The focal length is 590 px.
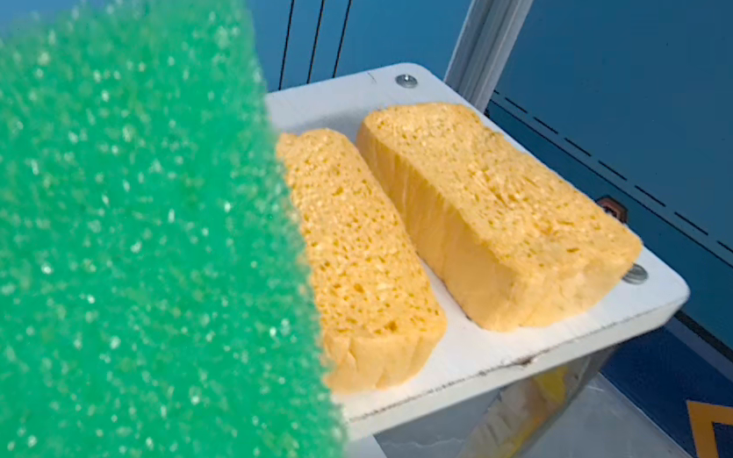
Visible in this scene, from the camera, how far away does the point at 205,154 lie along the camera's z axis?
0.266ft

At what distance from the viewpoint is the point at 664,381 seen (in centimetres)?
77.9

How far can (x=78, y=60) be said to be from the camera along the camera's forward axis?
0.07 metres

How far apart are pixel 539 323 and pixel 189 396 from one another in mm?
214

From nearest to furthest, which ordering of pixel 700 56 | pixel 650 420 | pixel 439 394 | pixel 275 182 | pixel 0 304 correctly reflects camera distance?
1. pixel 0 304
2. pixel 275 182
3. pixel 439 394
4. pixel 700 56
5. pixel 650 420

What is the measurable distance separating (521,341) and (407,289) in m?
0.06

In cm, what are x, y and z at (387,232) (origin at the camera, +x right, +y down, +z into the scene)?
(0.5, 0.2, 24.0)

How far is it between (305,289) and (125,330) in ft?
0.09

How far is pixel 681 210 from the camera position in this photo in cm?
72.8

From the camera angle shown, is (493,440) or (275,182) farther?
(493,440)

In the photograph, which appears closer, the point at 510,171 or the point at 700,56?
the point at 510,171

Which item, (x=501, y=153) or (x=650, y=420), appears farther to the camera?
(x=650, y=420)

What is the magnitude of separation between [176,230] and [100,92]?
0.065 feet

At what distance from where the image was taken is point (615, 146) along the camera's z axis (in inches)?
30.05

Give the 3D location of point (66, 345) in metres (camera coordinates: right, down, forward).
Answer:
(-0.037, 0.013, 0.067)

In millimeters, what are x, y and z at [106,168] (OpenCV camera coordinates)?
(-34, -8, 74)

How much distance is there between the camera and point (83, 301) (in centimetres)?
7.0

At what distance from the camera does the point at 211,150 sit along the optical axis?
0.268 feet

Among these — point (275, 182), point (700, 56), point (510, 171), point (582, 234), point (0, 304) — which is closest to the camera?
point (0, 304)

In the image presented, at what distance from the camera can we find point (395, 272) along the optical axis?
22.7 centimetres

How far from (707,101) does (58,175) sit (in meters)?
0.71

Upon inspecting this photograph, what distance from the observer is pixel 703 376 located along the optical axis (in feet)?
2.46
